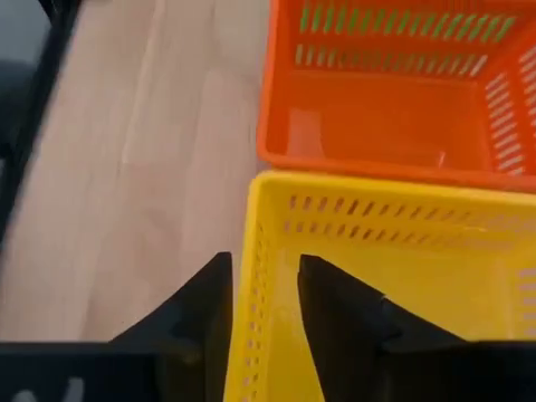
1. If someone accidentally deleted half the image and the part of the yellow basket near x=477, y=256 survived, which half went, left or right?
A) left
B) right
A) left
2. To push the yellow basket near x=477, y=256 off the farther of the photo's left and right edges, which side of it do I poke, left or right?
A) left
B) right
B) right
